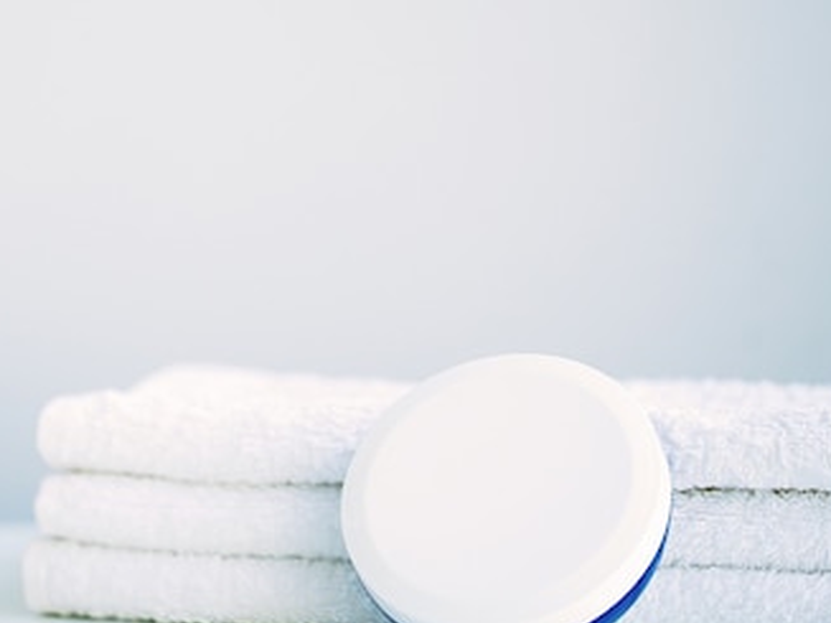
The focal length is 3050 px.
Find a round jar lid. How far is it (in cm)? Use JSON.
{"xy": [509, 507], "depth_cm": 78.3}
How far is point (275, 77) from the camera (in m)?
0.994
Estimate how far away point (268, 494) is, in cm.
82.5
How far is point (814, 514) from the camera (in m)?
0.799
